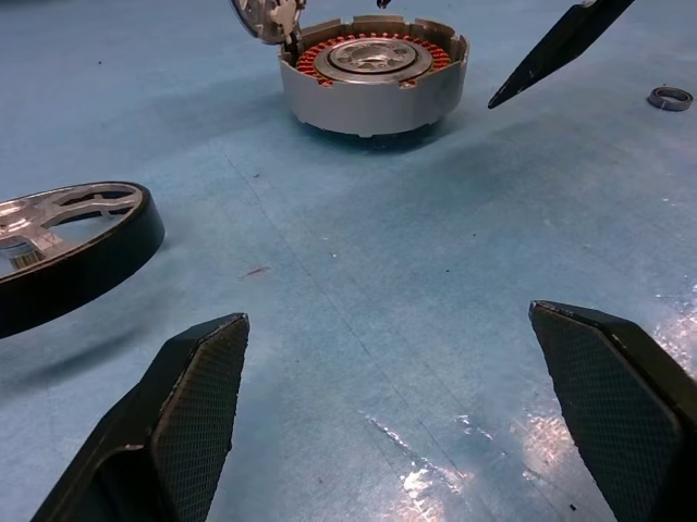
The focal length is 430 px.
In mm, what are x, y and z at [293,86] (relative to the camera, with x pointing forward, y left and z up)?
(205, 27, 85)

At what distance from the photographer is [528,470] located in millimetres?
108

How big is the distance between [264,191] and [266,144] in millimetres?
41

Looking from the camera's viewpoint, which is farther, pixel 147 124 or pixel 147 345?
pixel 147 124

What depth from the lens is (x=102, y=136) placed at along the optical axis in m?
0.228

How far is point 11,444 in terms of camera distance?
114 millimetres

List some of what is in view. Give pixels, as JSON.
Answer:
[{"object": "rotor", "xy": [66, 234]}]

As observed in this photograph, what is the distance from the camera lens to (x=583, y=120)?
9.06 inches

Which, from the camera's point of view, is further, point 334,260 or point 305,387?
point 334,260

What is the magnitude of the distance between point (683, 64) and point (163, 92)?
33.4 cm

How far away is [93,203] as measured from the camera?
0.477 ft

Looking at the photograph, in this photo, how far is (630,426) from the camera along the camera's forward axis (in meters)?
0.068

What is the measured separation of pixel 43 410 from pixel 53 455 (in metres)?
0.016

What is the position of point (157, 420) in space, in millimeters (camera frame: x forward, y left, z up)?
(63, 29, -24)

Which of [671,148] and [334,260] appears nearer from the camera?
[334,260]

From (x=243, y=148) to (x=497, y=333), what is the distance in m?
0.152

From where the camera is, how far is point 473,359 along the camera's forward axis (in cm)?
13.1

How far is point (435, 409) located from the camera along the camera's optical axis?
121 millimetres
